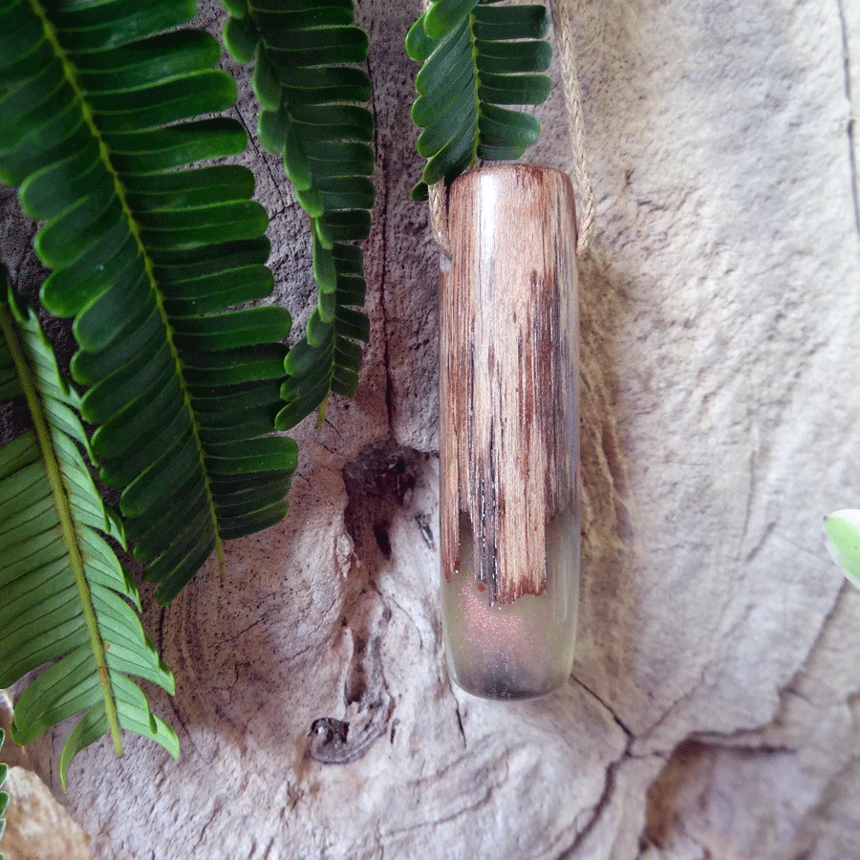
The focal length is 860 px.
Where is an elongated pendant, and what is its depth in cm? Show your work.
Location: (508, 432)
Edge pixels: (508, 164), (508, 696)
Size in the image = 696 - 164 = 532 px
Actual size ≈ 5.0 cm
Depth = focal length · actual size / size in the image = 860 · 5.0 / 532 = 8.1 cm
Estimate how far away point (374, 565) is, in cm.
10.5
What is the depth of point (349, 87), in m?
0.07
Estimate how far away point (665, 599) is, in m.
0.10
